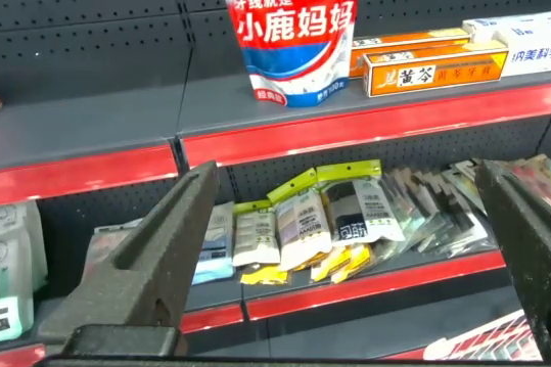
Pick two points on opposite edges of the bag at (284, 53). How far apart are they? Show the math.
True span ~ 12.8 cm
Edge pixels: (242, 53), (350, 53)
Span in the image = 350 - 242 = 108 px
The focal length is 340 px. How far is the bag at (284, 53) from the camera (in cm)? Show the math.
Depth = focal length * true span / span in the image = 340 * 12.8 / 108 = 40.3 cm
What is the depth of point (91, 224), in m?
0.82
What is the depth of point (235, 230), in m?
0.77
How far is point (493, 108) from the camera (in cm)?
43.8
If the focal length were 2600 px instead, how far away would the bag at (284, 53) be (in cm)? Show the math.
Depth = focal length * true span / span in the image = 2600 * 12.8 / 108 = 308.1 cm
